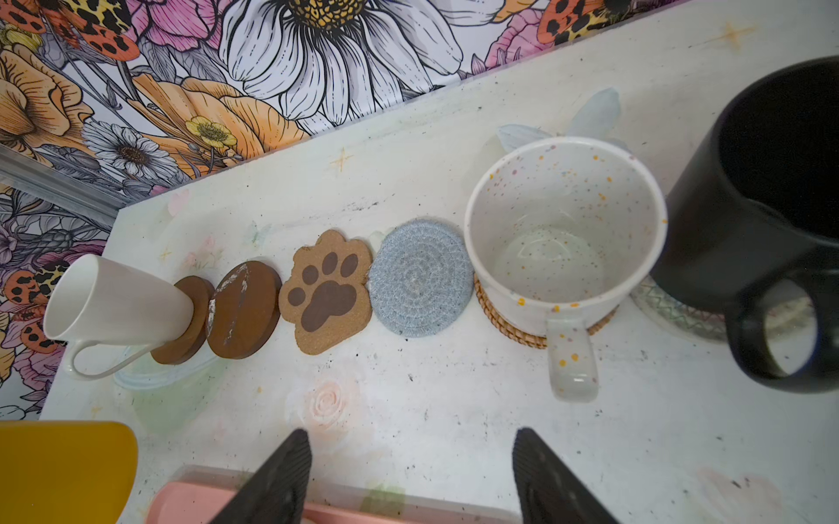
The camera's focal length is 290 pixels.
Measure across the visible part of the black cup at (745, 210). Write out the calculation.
True size ≈ 12.7 cm
Opposite edges: (745, 90), (745, 371)
Size in the image = 371 - 90 = 281 px
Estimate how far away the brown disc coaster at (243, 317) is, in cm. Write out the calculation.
True size ≈ 10.9 cm
Opposite edges: (241, 358), (246, 261)
Size in the image = sqrt((246 - 241)^2 + (358 - 261)^2) = 97 px
Distance from the camera = focal length * true size / size in the image = 290 * 10.9 / 97 = 32.6 cm
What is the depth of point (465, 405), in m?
0.229
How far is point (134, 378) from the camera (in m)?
0.397
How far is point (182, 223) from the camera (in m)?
0.472
